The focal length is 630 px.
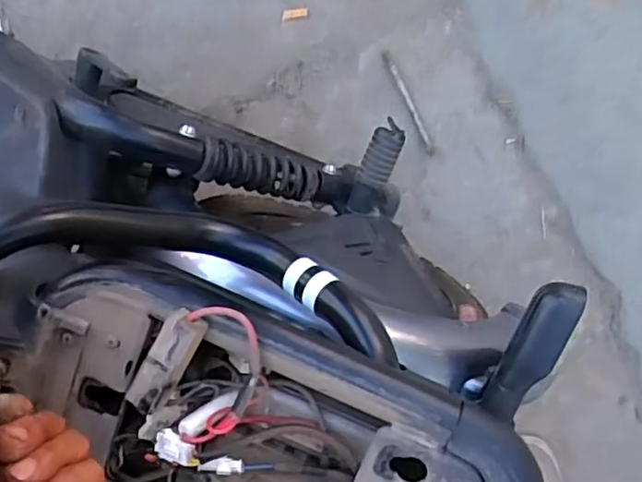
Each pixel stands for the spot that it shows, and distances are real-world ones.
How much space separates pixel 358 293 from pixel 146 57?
0.51 m

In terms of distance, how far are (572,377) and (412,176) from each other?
34.1 centimetres

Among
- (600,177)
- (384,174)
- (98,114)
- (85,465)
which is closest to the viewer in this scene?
(85,465)

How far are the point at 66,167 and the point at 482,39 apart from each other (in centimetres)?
54.5

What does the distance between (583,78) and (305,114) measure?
356 mm

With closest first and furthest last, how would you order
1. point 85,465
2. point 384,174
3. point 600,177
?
point 85,465 < point 384,174 < point 600,177

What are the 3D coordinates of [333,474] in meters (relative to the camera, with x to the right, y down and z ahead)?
(0.007, 0.135, 0.364)

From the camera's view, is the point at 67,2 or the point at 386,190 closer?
the point at 386,190

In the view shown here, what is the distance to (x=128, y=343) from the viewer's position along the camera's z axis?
0.36 metres

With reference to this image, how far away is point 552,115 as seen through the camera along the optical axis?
81.2 centimetres

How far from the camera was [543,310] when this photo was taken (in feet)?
1.16

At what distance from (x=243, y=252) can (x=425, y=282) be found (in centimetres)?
20.4

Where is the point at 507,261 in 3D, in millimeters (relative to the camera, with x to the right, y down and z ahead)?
(245, 27, 825)

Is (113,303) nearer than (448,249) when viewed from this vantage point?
Yes

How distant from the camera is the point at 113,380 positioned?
1.210 ft

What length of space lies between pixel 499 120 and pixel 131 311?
597 mm

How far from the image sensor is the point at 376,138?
0.59 m

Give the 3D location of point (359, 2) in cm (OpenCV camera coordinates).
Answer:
(5.0, -30.9, 81.5)

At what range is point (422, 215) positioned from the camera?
83.4 centimetres

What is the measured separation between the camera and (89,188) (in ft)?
1.77

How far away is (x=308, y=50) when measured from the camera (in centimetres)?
83.5

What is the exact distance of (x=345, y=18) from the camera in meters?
0.82

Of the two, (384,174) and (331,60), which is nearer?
(384,174)
